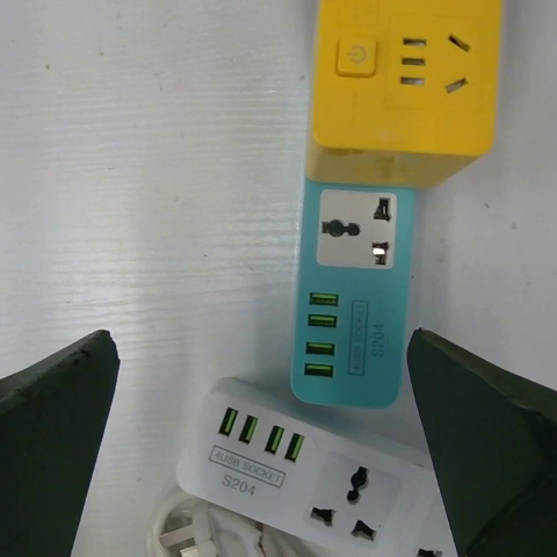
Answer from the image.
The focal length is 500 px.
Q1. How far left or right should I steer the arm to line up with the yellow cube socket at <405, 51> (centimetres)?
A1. The lateral shift required before the jaws line up with the yellow cube socket at <405, 51> is 4.5 cm to the right.

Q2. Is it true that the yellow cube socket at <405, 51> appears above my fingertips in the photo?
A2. Yes.

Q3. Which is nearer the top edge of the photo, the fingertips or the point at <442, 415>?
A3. The fingertips are closer to the top edge than the point at <442, 415>.

